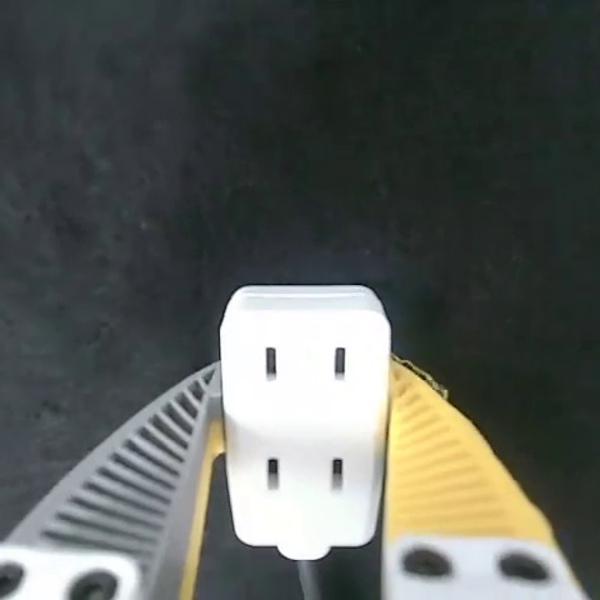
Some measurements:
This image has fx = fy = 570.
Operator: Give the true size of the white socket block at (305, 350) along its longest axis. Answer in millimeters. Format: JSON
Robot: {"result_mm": 56}
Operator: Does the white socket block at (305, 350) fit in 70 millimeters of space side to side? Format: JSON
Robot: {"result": true}
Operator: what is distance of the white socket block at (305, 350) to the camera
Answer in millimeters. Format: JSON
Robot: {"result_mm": 105}
